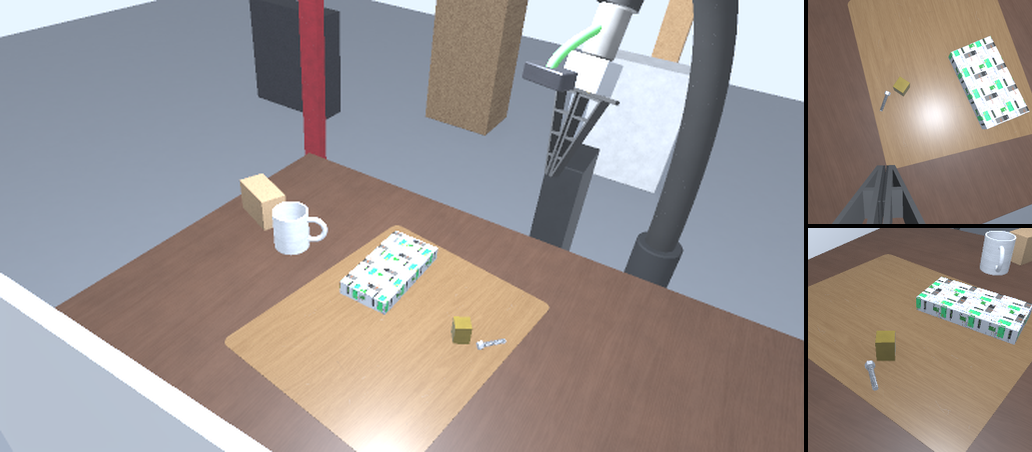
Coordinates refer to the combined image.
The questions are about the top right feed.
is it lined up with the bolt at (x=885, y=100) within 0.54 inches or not no
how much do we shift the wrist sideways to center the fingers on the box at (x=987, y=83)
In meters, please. right by 0.204 meters
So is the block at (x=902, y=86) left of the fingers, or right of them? right
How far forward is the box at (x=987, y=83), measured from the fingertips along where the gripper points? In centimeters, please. 25.8 centimeters
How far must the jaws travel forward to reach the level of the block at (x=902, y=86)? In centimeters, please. 26.3 centimeters
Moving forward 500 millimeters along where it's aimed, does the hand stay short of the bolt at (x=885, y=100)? no
